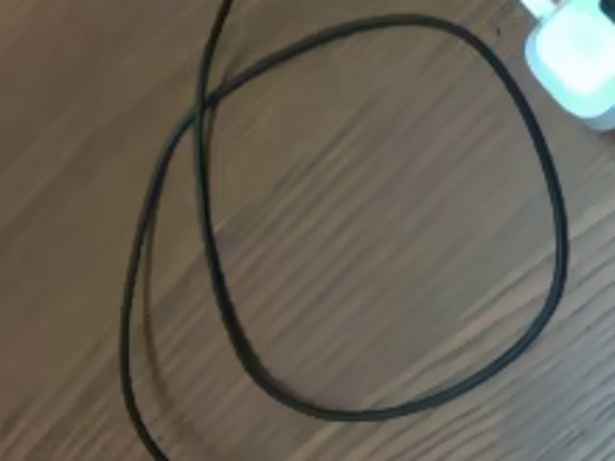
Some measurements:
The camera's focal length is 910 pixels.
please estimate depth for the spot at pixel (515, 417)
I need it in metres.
0.403 m.

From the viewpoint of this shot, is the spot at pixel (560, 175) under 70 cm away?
Yes.

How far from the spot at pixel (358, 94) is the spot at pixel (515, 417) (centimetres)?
18.0 cm.

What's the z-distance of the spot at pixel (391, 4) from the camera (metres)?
0.468 m.

